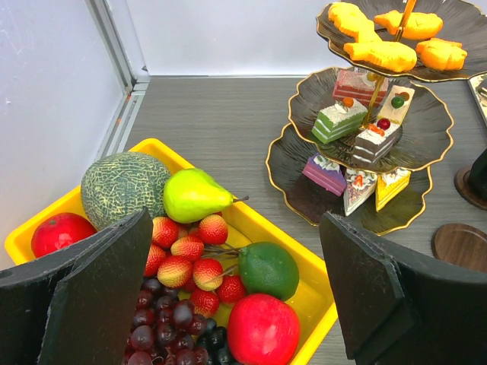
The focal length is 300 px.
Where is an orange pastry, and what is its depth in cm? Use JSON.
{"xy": [393, 56], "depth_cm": 25.6}
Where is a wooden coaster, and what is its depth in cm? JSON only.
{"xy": [459, 243], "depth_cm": 41.1}
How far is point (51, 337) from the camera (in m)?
0.07
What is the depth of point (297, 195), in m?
0.45
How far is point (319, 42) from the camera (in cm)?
62.8
